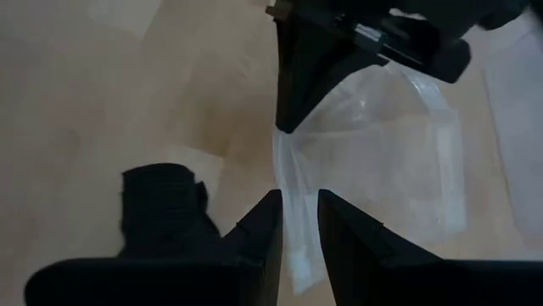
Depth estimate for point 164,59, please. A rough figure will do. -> 21 cm
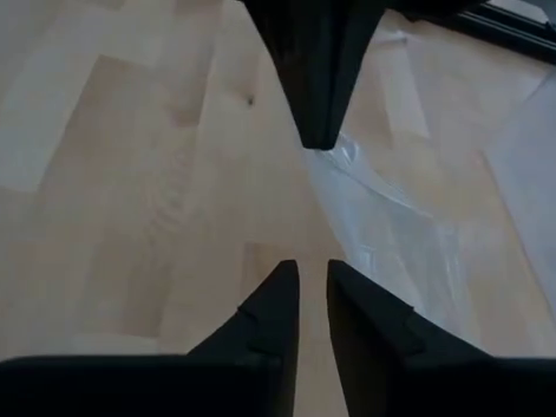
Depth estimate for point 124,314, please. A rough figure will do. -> 20 cm
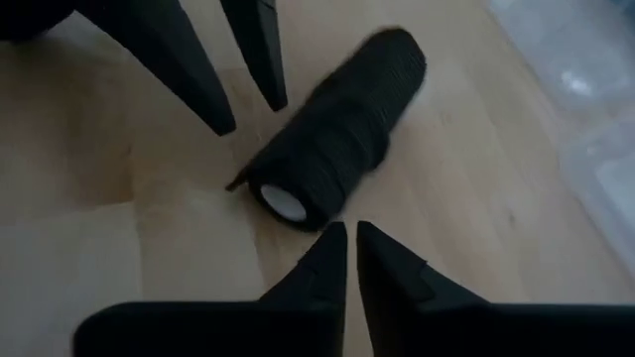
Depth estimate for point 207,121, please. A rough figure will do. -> 12 cm
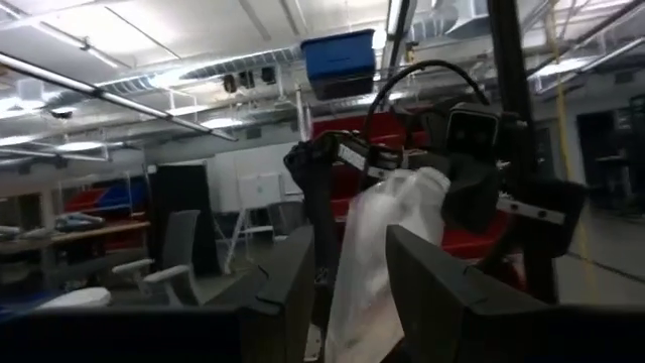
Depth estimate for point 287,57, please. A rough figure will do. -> 404 cm
